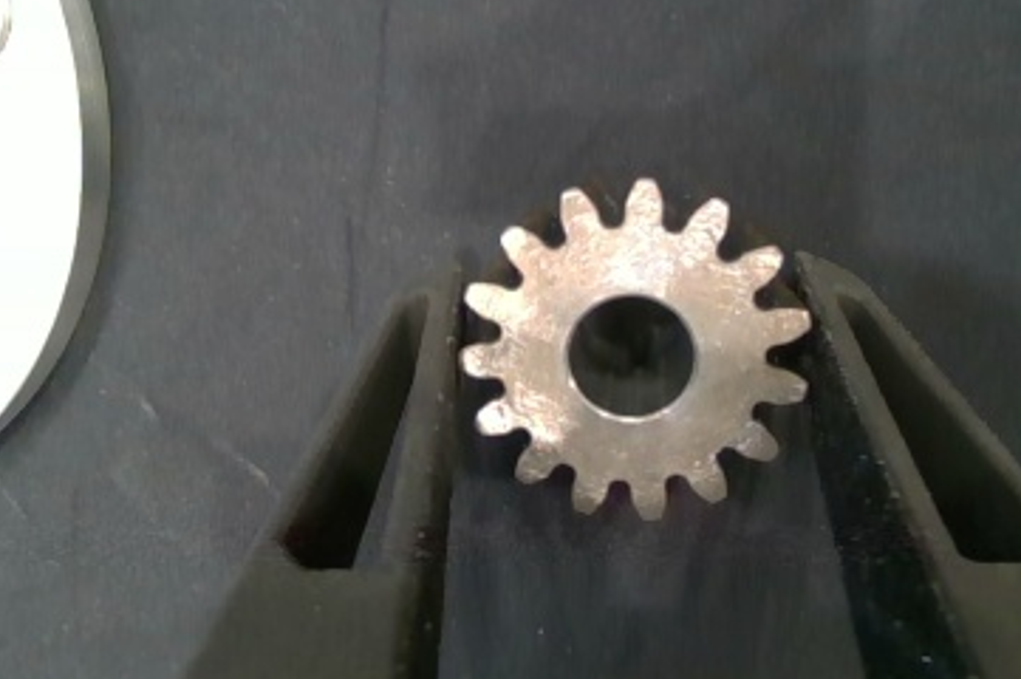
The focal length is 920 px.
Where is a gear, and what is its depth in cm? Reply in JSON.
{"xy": [617, 261], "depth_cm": 11.5}
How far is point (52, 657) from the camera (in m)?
0.161
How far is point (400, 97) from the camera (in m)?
0.129
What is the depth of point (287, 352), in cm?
14.1
